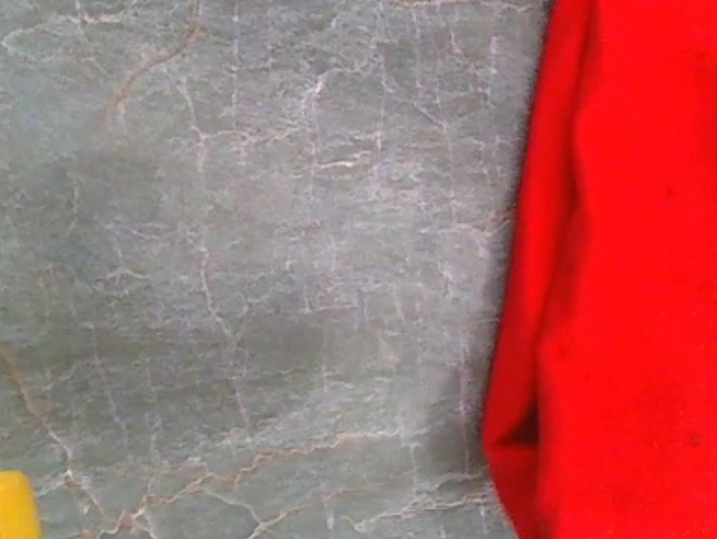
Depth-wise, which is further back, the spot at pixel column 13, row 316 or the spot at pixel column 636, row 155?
spot at pixel column 636, row 155
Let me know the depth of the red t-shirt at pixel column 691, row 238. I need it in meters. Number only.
0.192
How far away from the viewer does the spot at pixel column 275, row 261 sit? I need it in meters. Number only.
0.171
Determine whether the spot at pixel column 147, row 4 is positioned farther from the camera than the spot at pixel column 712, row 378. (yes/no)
no
